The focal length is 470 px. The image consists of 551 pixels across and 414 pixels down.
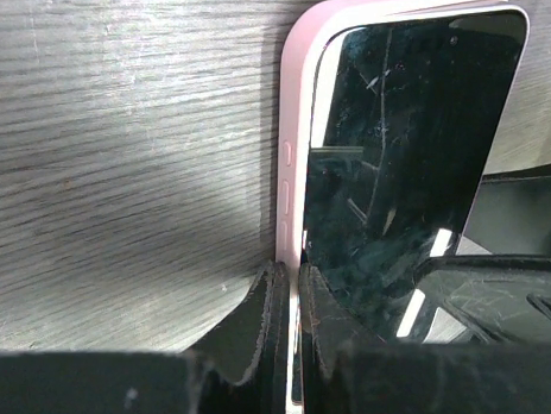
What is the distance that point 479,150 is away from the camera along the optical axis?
157 millimetres

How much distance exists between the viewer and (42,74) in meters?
0.082

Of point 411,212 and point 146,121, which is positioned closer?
point 146,121

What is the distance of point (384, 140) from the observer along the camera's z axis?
0.132m

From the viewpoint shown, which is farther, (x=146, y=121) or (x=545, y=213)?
(x=545, y=213)

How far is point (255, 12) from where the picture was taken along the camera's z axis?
10.3cm

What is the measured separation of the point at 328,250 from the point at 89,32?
0.090 metres

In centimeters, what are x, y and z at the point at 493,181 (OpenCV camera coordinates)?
(8.7, -1.0, 18.0)

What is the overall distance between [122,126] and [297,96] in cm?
4.0

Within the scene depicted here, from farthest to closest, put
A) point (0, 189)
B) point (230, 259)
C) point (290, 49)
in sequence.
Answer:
point (230, 259)
point (290, 49)
point (0, 189)

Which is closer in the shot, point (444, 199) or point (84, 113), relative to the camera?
point (84, 113)

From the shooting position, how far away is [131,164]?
0.335 ft

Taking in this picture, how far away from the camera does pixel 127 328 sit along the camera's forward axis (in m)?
0.125

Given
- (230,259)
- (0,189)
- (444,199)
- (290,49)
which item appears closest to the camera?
(0,189)

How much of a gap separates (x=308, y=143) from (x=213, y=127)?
0.024 m

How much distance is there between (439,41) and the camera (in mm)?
122

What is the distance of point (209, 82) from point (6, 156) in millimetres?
43

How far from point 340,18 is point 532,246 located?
0.454 feet

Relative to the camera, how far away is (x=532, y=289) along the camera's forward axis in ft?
0.460

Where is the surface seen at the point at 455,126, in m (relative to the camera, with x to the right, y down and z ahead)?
(0.057, -0.025, 0.144)

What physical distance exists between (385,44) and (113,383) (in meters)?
0.104

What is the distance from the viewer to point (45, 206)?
94mm

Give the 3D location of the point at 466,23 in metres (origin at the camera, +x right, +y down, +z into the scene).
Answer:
(0.051, -0.049, 0.123)
